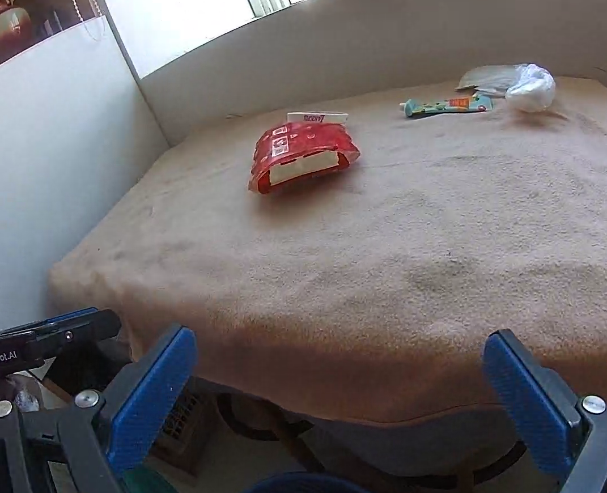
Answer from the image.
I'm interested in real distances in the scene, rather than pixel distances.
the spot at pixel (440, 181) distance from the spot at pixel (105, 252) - 441 millimetres
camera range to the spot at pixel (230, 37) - 579 millimetres
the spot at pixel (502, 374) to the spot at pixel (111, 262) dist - 441 millimetres
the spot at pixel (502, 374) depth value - 86 millimetres
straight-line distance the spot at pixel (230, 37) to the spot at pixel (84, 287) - 512 millimetres
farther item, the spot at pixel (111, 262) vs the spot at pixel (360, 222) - the spot at pixel (111, 262)
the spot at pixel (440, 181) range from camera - 265 millimetres
